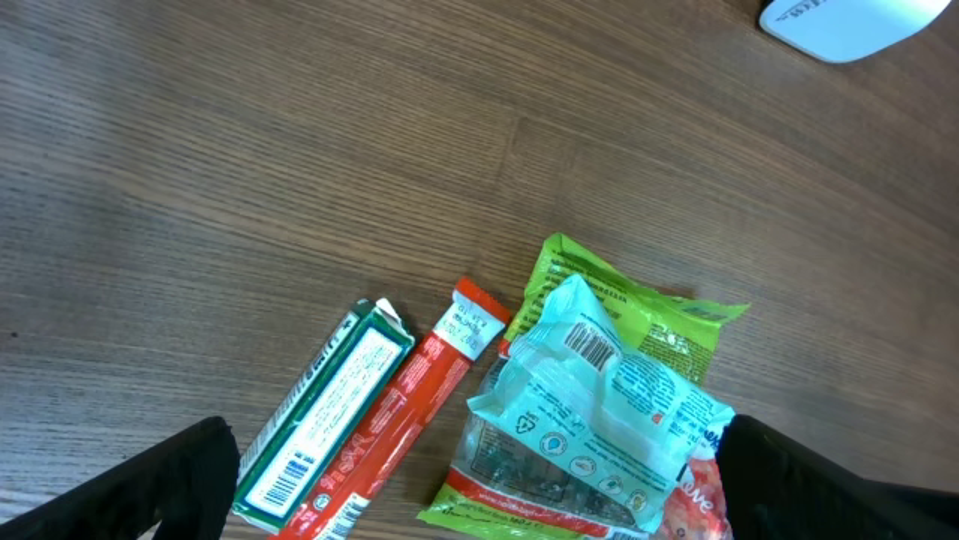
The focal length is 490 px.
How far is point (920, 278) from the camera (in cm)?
37.7
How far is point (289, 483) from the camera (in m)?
0.197
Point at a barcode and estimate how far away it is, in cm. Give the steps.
Pixel: (588, 342)
Endpoints: (572, 330), (609, 359)
Span in the image = √((609 − 572)² + (359 − 330)²) = 47 px
Actual span ≈ 2.2 cm
Depth = focal length × actual span / span in the image = 490 × 2.2 / 47 = 22.9 cm
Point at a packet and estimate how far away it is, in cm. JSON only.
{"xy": [474, 321], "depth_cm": 24.1}
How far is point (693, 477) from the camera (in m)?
0.271
